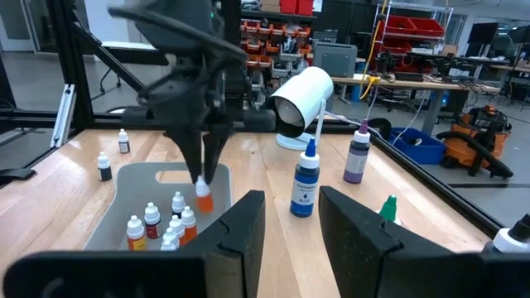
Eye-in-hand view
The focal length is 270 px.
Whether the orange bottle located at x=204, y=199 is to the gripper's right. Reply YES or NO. NO
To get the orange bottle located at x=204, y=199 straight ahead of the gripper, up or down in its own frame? down
